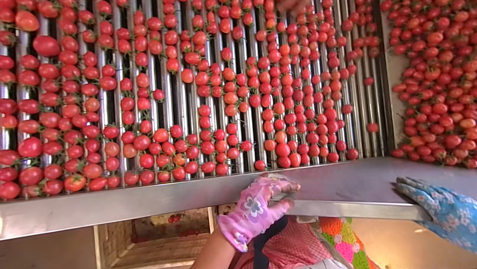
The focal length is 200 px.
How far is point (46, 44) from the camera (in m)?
0.369
